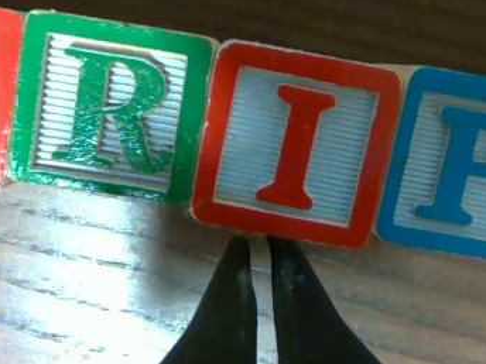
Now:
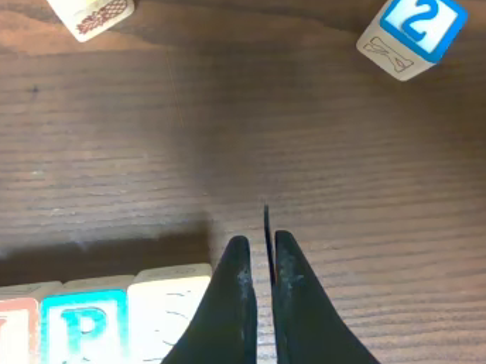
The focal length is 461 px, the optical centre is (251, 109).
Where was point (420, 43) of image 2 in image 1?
out of view
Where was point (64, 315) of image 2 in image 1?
[448, 114]
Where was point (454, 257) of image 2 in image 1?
out of view
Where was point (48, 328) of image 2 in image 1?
[413, 129]
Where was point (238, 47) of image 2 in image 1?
out of view
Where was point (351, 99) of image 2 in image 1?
out of view
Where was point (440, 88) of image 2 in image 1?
out of view
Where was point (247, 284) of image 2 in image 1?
on the gripper
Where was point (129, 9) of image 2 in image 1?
out of view
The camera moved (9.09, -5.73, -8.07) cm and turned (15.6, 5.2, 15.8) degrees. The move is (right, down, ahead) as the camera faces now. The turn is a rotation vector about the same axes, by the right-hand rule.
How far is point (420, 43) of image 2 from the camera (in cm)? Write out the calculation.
In image 1: out of view, so can't triangulate
Depth by eye: about 18.7 cm
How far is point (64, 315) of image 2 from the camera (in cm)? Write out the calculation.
In image 1: (448, 114)
Lens distortion: small
Without the rotation = (448, 114) rotated by (-15.6, -5.2, -15.8) degrees = (416, 190)
Disparity in x = 416 - 64 = 352 px
Pixels from centre = 416 - 251 = 165 px
Depth = (focal length * move right - pixels from centre * move ahead) / disparity = (461 * 9.09 - 165 * (-8.07)) / 352 = (4190.49 - (-1331.55)) / 352 = 5522.04 / 352 = 15.7 cm
